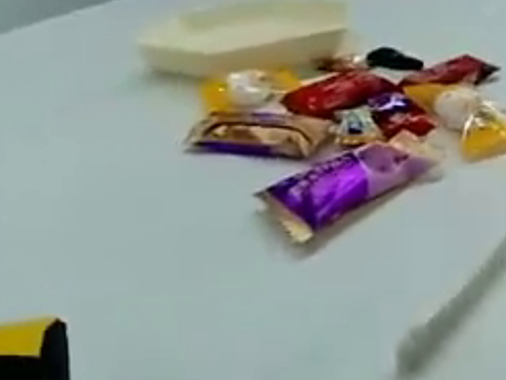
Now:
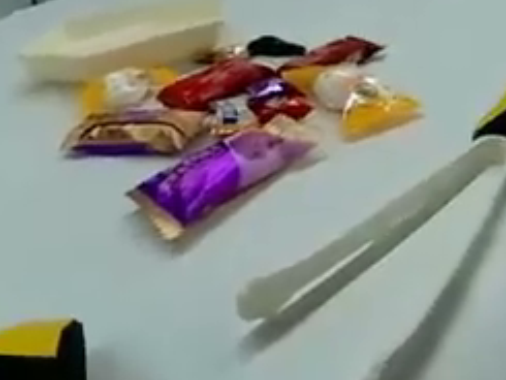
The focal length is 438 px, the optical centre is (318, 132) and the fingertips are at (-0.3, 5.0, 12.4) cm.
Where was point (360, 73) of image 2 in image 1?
[477, 95]
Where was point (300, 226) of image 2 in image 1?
[422, 240]
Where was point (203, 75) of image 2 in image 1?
[327, 83]
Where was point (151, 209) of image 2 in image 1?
[280, 212]
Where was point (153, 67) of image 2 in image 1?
[276, 70]
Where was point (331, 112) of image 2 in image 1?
[451, 132]
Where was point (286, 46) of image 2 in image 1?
[403, 59]
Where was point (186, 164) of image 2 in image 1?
[317, 171]
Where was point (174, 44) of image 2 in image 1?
[298, 48]
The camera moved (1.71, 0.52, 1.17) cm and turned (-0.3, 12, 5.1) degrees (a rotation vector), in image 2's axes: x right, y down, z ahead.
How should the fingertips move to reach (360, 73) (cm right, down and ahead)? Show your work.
Same point in image 1: (477, 95)
Lens distortion: too large to triangulate
Depth ~ 25.8 cm
Right of the camera = (x - centre x) * depth / focal length = (360 - 318) * 25.8 / 438 = 2.5 cm
Down from the camera = (y - centre y) * depth / focal length = (73 - 132) * 25.8 / 438 = -3.5 cm
Offset = (right, down, depth) - fingertips = (2.5, -3.5, 25.8) - (-0.3, 5.0, 12.4) = (2.8, -8.5, 13.4) cm
Between the fingers? no
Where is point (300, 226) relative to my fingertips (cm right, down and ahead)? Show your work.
Same point in image 1: (422, 240)
Lens distortion: too large to triangulate
Depth ~ 17.1 cm
Right of the camera = (x - centre x) * depth / focal length = (300 - 318) * 17.1 / 438 = -0.7 cm
Down from the camera = (y - centre y) * depth / focal length = (226 - 132) * 17.1 / 438 = 3.7 cm
Offset = (right, down, depth) - fingertips = (-0.7, 3.7, 17.1) - (-0.3, 5.0, 12.4) = (-0.4, -1.3, 4.7) cm
Between the fingers? no
